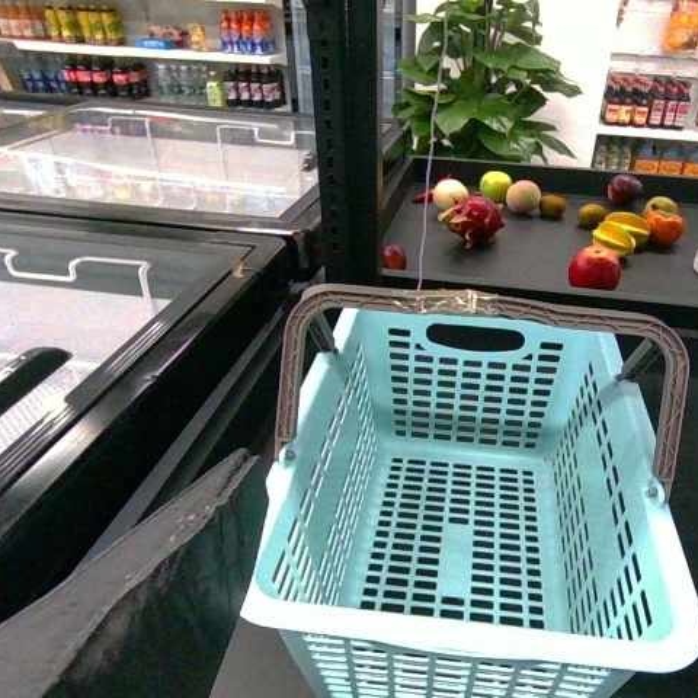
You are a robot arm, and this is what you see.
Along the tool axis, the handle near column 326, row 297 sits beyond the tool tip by 303 millimetres.
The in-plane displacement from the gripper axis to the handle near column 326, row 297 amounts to 89 millimetres left and 104 millimetres down.
